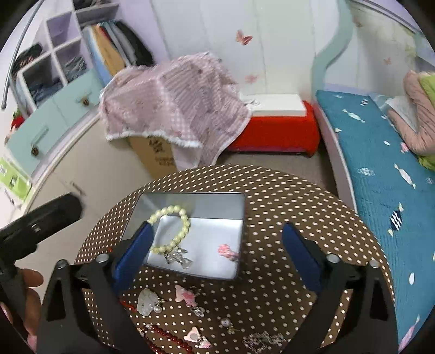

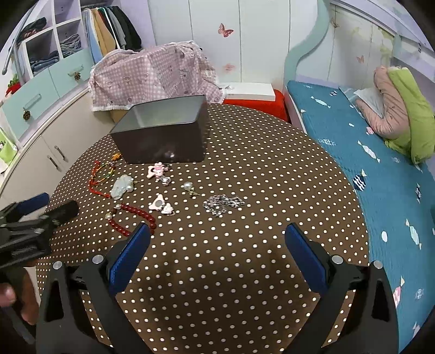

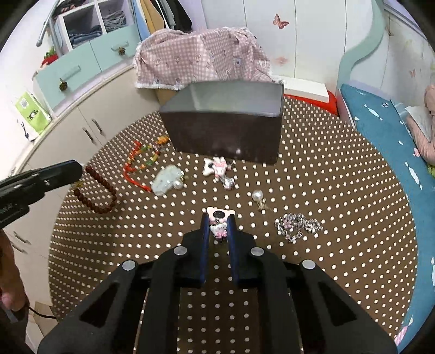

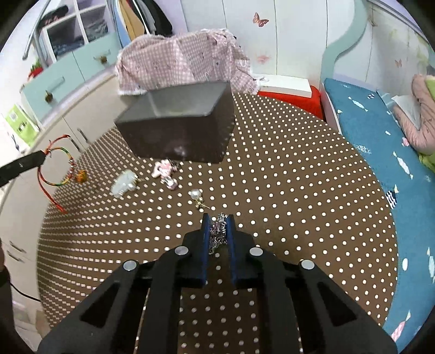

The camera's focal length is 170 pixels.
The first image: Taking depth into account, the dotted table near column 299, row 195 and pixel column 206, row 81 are 0.932 meters apart.
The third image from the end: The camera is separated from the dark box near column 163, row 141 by 0.222 meters.
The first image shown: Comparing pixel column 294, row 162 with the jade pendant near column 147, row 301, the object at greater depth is pixel column 294, row 162.
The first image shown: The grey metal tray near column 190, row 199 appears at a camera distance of 0.207 meters.
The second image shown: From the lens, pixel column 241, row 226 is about 0.177 meters away.
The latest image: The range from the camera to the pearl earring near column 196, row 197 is 0.168 meters.
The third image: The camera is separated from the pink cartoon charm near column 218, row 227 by 0.117 meters.
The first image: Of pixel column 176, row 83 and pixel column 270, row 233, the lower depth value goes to pixel column 270, row 233.
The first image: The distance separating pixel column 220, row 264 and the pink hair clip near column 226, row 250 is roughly 0.022 meters.
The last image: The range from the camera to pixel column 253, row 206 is 0.159 meters.
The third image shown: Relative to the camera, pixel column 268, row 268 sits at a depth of 0.064 meters.
